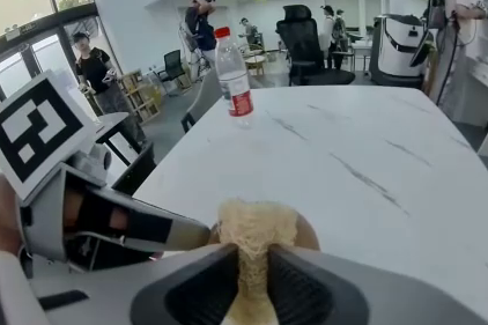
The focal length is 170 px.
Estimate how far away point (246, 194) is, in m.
0.267
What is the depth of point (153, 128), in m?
2.509
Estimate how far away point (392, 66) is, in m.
1.866
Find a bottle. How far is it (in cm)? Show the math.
Location: (231, 68)
Opposite edges: (219, 80), (247, 73)
Span in pixels = sqrt((247 - 219)^2 + (80 - 73)^2) = 29 px
Actual span: about 6.1 cm
Distance from the camera = focal length * actual span / span in pixels = 170 * 6.1 / 29 = 35.8 cm
